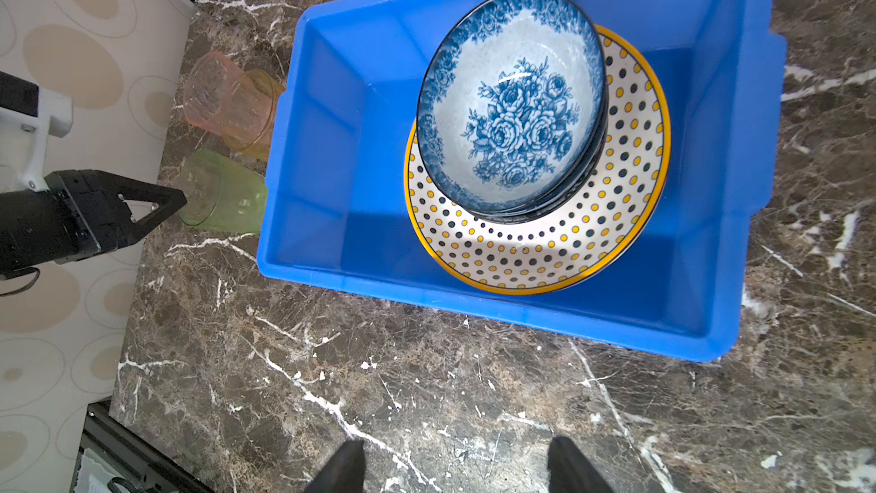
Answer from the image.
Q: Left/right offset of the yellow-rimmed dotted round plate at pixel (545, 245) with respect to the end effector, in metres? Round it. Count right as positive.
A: 0.07
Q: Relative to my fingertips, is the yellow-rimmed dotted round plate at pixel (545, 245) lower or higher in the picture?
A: higher
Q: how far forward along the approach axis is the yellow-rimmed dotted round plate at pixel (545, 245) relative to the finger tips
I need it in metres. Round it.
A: 0.18
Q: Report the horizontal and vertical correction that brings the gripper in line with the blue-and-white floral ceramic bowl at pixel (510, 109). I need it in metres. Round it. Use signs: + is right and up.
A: [0.04, 0.08]
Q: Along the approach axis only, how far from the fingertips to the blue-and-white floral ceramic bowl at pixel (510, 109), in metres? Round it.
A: 0.20
